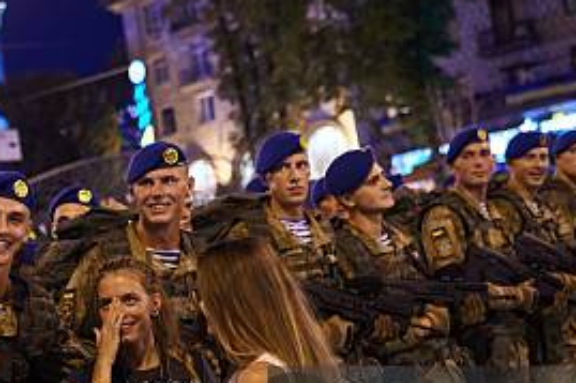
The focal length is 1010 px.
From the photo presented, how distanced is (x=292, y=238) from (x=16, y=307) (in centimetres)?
157

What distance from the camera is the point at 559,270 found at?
20.4 feet

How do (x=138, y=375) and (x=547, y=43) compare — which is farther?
(x=547, y=43)

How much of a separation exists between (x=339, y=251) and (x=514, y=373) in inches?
49.8

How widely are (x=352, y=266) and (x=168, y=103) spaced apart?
1612 inches

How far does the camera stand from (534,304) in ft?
19.0

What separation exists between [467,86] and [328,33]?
49.3ft

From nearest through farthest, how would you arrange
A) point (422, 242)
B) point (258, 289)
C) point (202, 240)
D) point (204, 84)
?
point (258, 289), point (202, 240), point (422, 242), point (204, 84)

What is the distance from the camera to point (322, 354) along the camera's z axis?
9.50 ft

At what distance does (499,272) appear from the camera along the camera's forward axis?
5.55 m

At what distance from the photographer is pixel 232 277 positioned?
288cm

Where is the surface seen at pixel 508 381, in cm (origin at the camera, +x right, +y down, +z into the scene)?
(117, 102, 552)

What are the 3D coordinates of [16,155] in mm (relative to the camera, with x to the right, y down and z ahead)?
(-3492, -486, 12740)

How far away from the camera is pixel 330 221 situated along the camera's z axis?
5798mm

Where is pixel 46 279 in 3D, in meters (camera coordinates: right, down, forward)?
(-1.04, 0.37, 4.25)

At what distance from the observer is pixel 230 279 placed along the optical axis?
9.46 ft

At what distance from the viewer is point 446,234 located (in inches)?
221

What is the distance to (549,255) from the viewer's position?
19.8ft

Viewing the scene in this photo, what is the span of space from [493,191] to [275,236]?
204 cm

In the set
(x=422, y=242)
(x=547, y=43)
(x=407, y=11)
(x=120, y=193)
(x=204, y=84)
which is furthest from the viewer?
(x=204, y=84)

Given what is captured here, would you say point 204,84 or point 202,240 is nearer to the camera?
point 202,240

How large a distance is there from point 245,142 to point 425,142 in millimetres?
3729
